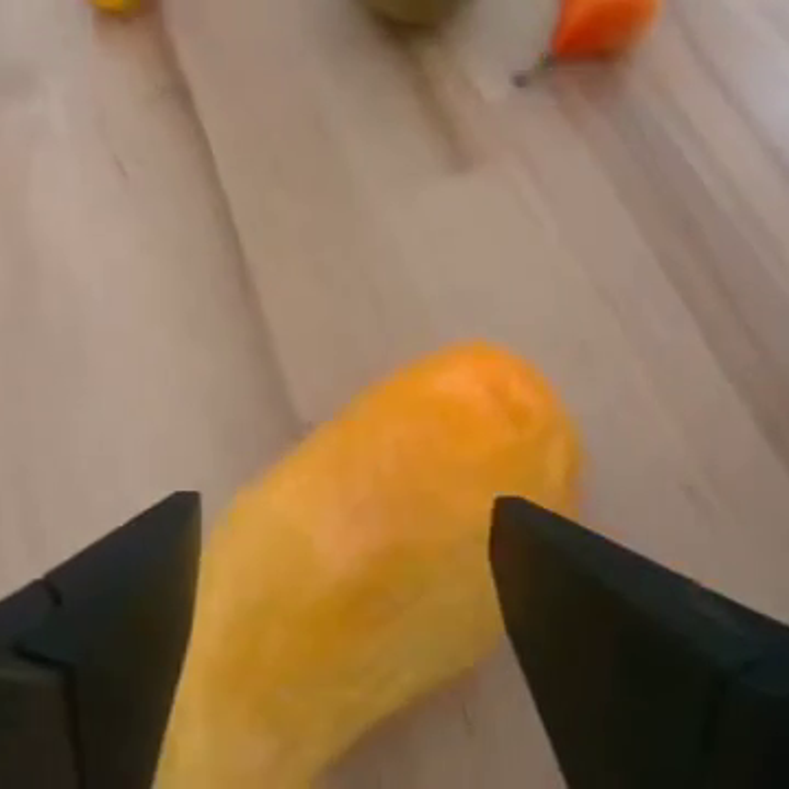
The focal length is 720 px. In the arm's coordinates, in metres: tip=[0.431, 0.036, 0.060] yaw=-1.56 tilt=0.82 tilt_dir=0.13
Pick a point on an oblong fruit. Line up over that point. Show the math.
Oblong fruit: pixel (362, 546)
Spot straight below the gripper: (370, 559)
Error right in the picture ~ -0.001 m
Error up in the picture ~ 0.003 m
Picture right, in the arm's axes = (cos(yaw), sin(yaw)) = (cos(-1.56), sin(-1.56)) = (0.011, -1.000)
Picture up, in the arm's axes = (-sin(yaw), cos(yaw)) = (1.000, 0.011)
Move = error right * picture right + error up * picture up = -0.001 * (0.011, -1.000) + 0.003 * (1.000, 0.011) = (0.003, 0.001) m
New position = tip + move = (0.431, 0.036) + (0.003, 0.001) = (0.434, 0.037) m
Length of the move = sqrt(0.003**2 + 0.001**2) = 0.003 m
Already lined up (within 0.02 m)? 0.003 < 0.02, so yes
